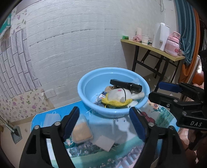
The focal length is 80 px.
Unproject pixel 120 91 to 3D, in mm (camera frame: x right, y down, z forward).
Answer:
(49, 15, 234)

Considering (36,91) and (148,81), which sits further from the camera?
(148,81)

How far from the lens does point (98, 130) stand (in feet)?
0.747

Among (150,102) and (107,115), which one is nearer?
(107,115)

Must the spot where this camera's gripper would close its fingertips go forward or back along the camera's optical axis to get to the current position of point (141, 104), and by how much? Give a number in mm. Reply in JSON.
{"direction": "forward", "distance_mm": 60}

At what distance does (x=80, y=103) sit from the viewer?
0.319 m

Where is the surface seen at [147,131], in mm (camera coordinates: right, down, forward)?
(45, 46, 62)

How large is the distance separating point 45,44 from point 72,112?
25.42 inches

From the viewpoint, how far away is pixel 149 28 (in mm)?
781

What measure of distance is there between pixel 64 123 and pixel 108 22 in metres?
0.798

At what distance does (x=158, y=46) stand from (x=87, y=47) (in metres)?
0.576

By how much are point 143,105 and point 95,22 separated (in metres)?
0.703

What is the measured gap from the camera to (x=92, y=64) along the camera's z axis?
2.474ft

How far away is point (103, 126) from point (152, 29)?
1390 millimetres

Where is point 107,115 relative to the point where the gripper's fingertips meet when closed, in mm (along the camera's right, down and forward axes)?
(13, 59, 112)

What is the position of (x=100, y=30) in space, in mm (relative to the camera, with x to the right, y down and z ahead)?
(-27, -499, 588)

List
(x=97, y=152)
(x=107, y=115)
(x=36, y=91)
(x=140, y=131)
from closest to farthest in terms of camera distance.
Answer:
(x=140, y=131), (x=97, y=152), (x=107, y=115), (x=36, y=91)

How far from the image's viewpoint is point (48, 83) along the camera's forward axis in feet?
2.039

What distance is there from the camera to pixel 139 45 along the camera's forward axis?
55.6 centimetres

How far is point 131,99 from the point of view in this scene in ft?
0.745

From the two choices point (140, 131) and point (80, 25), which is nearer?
point (140, 131)

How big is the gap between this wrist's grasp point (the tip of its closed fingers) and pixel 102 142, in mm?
124

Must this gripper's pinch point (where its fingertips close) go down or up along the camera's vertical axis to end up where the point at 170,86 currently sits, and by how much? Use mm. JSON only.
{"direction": "up", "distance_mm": 34}

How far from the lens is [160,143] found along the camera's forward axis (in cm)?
16.0

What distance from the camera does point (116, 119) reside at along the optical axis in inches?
10.21

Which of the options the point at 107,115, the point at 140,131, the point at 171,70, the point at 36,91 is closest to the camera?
the point at 140,131

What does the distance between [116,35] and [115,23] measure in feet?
0.446
